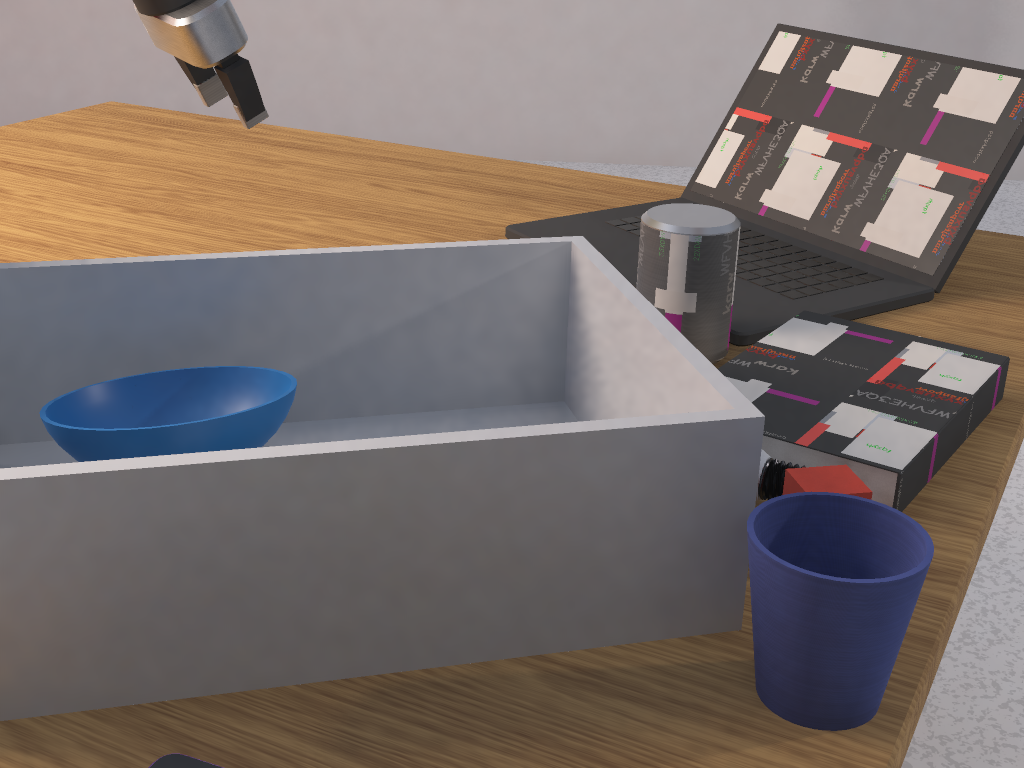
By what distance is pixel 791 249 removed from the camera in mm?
1246

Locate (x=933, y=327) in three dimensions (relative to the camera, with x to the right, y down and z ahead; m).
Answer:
(0.350, -0.047, 1.098)

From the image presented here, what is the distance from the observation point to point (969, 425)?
0.895 meters

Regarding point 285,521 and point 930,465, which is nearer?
point 285,521

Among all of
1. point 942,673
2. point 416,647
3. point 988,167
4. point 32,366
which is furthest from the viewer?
point 942,673

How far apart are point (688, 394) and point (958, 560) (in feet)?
0.631

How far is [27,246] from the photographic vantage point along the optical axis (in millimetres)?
1234

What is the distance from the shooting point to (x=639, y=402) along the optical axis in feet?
2.538

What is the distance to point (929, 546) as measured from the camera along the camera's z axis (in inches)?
23.16

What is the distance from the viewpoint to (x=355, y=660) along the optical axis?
24.70 inches

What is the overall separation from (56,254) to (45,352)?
0.419 m

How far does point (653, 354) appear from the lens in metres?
0.744

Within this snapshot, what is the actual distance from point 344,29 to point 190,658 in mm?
3736

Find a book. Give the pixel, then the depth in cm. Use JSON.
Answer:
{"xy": [867, 399], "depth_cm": 87.4}

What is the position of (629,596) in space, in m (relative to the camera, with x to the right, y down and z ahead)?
(0.058, 0.105, 0.652)

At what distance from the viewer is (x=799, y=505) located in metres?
0.631

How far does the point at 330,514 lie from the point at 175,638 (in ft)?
0.298

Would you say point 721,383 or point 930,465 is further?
point 930,465

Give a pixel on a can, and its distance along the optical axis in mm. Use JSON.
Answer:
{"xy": [691, 271], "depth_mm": 967}
